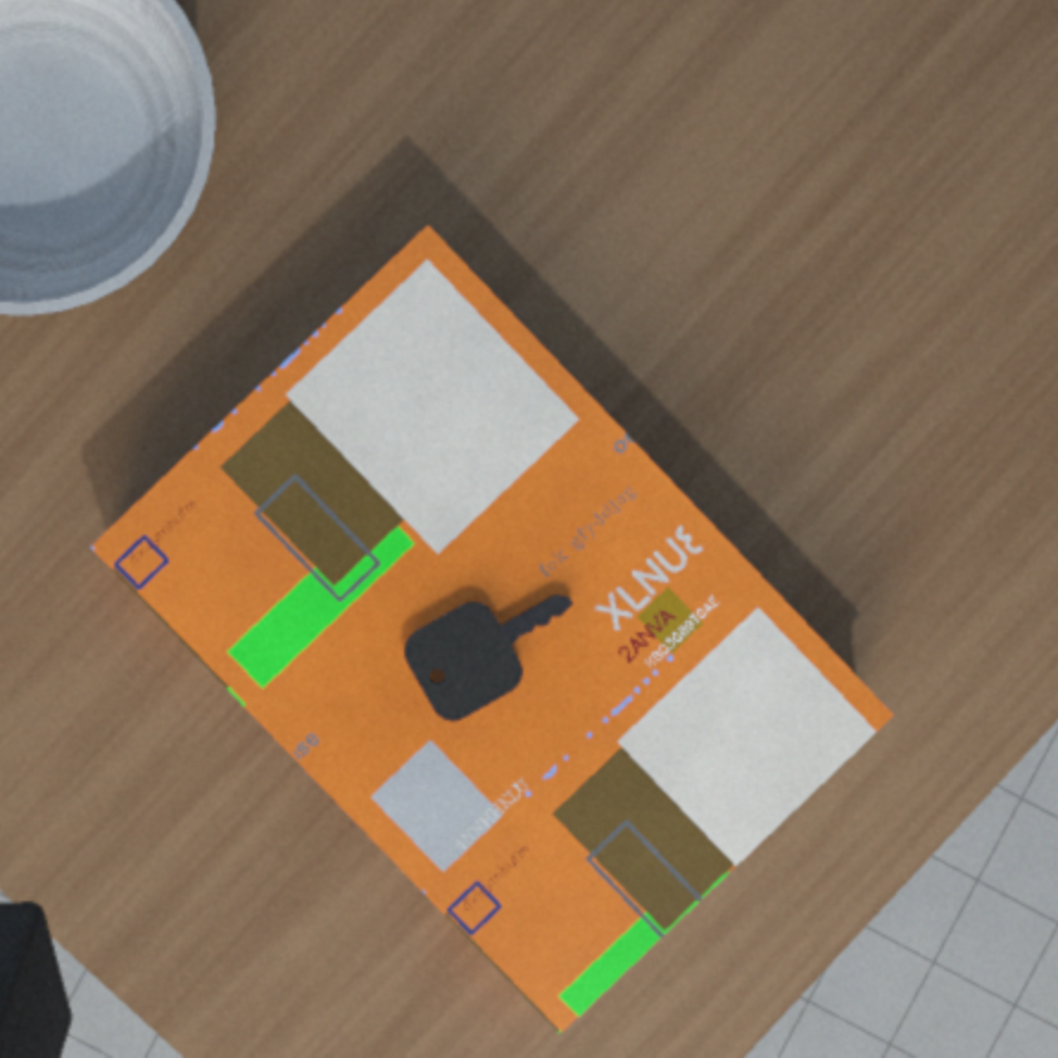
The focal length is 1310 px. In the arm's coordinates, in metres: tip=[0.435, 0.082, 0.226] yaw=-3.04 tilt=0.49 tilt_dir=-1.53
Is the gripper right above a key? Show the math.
Key: at (474, 655)
Going straight down, the gripper lands at: (503, 653)
Offset right in the picture ~ -0.008 m
Offset up in the picture ~ 0.000 m
Picture right, in the arm's axes = (cos(yaw), sin(yaw)) = (cos(-3.04), sin(-3.04)) = (-0.995, -0.101)
Picture up, in the arm's axes = (-sin(yaw), cos(yaw)) = (0.101, -0.995)
Move = offset right * picture right + offset up * picture up = -0.008 * (-0.995, -0.101) + 0.000 * (0.101, -0.995) = (0.008, 0.001) m
New position = tip + move = (0.435, 0.082) + (0.008, 0.001) = (0.443, 0.083) m
Distance to move = sqrt(0.008**2 + 0.001**2) = 0.008 m
Lined up (within 0.02 m)? 0.008 < 0.02, so yes
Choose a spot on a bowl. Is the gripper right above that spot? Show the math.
Bowl: at (17, 117)
Going straight down, the gripper lands at: (503, 653)
Offset right in the picture ~ -0.122 m
Offset up in the picture ~ 0.143 m
Picture right, in the arm's axes = (cos(yaw), sin(yaw)) = (cos(-3.04), sin(-3.04)) = (-0.995, -0.101)
Picture up, in the arm's axes = (-sin(yaw), cos(yaw)) = (0.101, -0.995)
Move = offset right * picture right + offset up * picture up = -0.122 * (-0.995, -0.101) + 0.143 * (0.101, -0.995) = (0.136, -0.130) m
New position = tip + move = (0.435, 0.082) + (0.136, -0.130) = (0.571, -0.048) m
Distance to move = sqrt(0.136**2 + (-0.130)**2) = 0.188 m
Lined up (within 0.02 m)? 0.188 >= 0.02, so no
